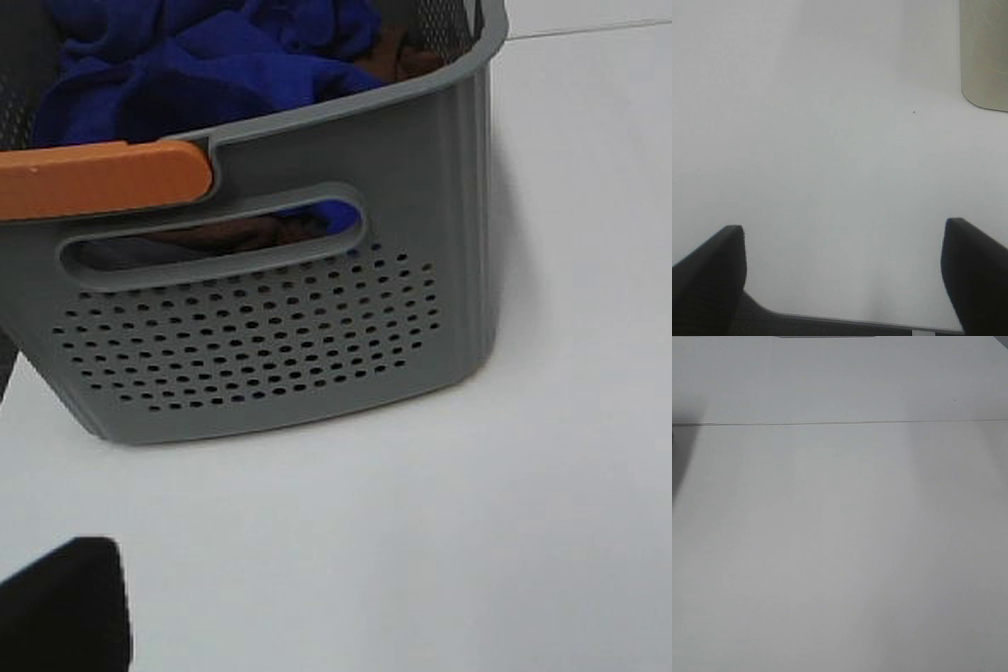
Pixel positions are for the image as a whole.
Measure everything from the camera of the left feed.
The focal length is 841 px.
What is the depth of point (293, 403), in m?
0.432
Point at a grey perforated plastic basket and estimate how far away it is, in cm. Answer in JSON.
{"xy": [261, 327], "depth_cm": 38.5}
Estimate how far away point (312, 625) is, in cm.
38.2
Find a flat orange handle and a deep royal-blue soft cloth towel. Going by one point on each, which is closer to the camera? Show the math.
Flat orange handle: at (62, 180), depth ~ 29.8 cm
Deep royal-blue soft cloth towel: at (209, 59), depth ~ 53.8 cm
Compare the depths: 29.8 < 53.8
Answer: flat orange handle
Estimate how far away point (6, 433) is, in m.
0.467
